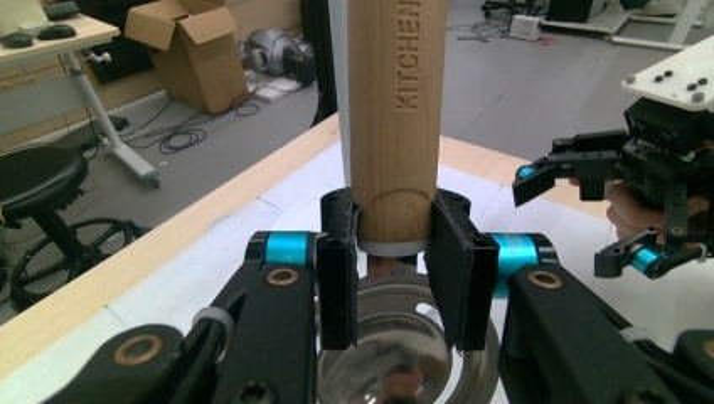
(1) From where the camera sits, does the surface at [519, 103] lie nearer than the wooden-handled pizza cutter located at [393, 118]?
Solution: no
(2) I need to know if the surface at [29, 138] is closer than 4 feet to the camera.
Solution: no
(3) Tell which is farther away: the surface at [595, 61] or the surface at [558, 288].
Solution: the surface at [595, 61]
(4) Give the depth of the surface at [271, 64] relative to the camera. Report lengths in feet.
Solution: roughly 7.6 feet
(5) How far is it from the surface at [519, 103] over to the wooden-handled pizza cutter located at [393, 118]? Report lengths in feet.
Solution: roughly 7.1 feet
